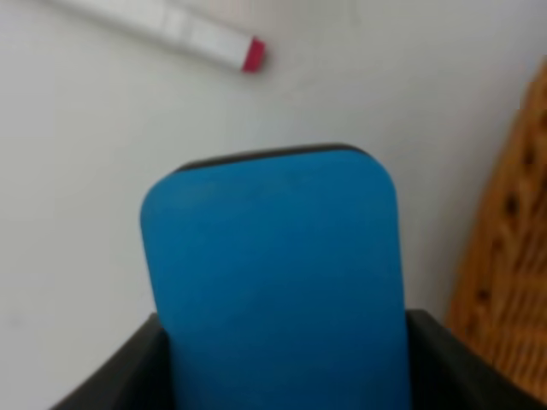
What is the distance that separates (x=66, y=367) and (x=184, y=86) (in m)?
0.14

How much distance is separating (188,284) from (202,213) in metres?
0.01

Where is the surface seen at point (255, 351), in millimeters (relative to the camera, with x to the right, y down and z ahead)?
(-4, 30, 108)

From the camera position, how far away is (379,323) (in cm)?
10.8

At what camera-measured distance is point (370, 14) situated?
20.8 cm

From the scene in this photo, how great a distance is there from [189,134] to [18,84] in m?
0.07

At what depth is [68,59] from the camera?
209 mm

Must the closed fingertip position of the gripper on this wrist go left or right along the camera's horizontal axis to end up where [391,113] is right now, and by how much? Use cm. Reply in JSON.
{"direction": "right", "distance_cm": 4.6}

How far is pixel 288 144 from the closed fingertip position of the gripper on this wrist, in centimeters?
11.6

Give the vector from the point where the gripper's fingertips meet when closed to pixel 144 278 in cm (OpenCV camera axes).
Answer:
(-6.3, 0.0, 11.2)

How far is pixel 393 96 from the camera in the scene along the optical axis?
0.22m

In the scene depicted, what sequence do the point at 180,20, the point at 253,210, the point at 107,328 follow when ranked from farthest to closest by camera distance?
the point at 107,328
the point at 180,20
the point at 253,210

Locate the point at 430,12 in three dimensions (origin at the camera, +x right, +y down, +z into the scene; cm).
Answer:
(6.2, -7.8, 20.7)

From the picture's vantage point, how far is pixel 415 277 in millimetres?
239

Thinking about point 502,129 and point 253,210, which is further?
point 502,129

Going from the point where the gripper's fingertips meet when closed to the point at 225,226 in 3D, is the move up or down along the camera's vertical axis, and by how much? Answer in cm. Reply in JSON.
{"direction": "up", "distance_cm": 2.7}

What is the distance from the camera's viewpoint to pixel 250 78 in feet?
0.71

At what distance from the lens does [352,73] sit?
217 mm

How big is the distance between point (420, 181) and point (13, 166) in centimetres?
17.6

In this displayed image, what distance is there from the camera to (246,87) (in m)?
0.22

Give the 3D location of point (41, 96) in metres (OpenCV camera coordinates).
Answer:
(-0.095, -0.047, 0.214)

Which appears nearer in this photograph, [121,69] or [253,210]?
[253,210]

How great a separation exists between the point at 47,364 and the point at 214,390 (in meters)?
0.17

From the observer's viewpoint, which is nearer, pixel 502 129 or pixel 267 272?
pixel 267 272

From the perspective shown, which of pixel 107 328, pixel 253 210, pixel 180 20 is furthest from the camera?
pixel 107 328

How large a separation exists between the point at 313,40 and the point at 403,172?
6.8cm

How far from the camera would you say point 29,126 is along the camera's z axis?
0.22 m
